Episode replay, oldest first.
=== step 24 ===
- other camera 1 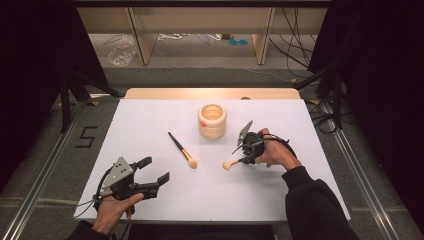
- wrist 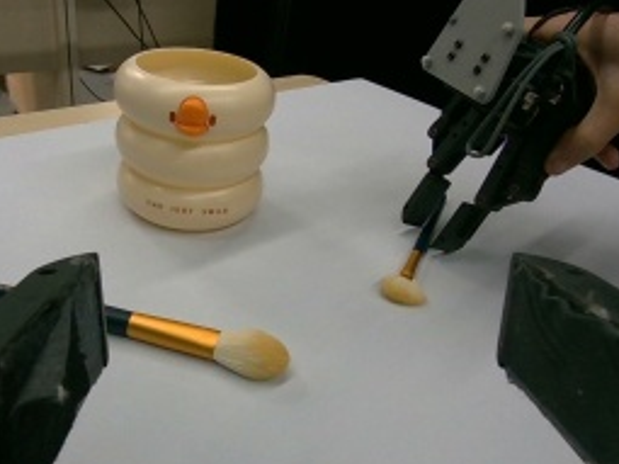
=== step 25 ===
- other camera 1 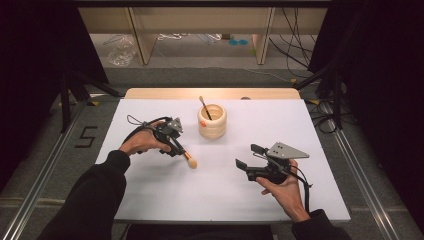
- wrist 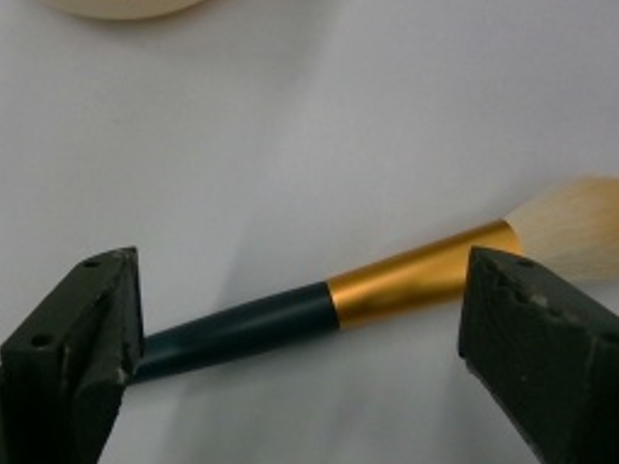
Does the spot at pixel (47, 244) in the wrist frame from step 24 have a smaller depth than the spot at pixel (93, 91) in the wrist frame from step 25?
no
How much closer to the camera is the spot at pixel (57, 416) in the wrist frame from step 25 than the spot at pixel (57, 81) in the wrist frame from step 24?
159.3 cm
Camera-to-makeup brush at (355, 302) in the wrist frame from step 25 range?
12.9 cm
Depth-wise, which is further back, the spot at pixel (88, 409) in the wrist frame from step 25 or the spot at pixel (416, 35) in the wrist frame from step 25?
the spot at pixel (416, 35) in the wrist frame from step 25
